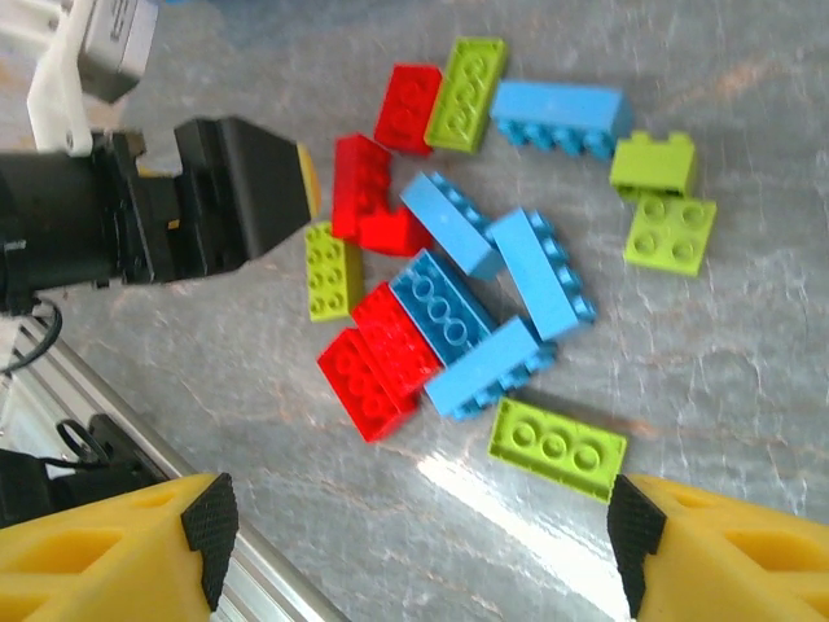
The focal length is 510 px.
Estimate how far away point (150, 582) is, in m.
0.066
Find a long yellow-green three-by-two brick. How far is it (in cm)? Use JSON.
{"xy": [459, 119], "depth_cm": 29.9}
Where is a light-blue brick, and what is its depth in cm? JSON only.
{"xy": [447, 213], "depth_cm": 27.0}
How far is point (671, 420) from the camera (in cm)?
23.3
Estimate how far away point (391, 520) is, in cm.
30.6
